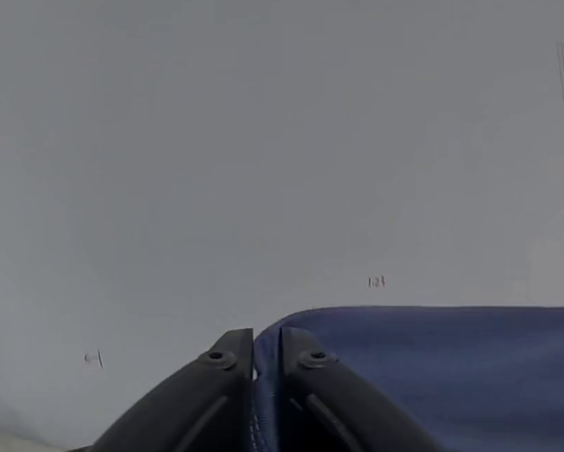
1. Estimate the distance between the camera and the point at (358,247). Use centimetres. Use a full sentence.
The point at (358,247) sits 84.8 cm from the camera.
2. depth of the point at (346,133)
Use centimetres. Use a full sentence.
From the lens, the point at (346,133) is about 81.4 cm away.
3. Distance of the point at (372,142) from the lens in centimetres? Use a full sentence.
In this image, the depth of the point at (372,142) is roughly 82.1 cm.
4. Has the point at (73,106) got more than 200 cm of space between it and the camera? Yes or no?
no
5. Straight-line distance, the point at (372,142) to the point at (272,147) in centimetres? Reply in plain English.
Straight-line distance, the point at (372,142) to the point at (272,147): 21.6 cm.
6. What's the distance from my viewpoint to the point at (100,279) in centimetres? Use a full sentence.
The camera sees the point at (100,279) at a depth of 81.2 cm.
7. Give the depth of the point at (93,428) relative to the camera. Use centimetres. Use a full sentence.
Looking through the camera, the point at (93,428) is about 85.5 cm away.
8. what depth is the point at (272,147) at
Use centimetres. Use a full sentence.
The distance from the camera to the point at (272,147) is 80.5 cm.
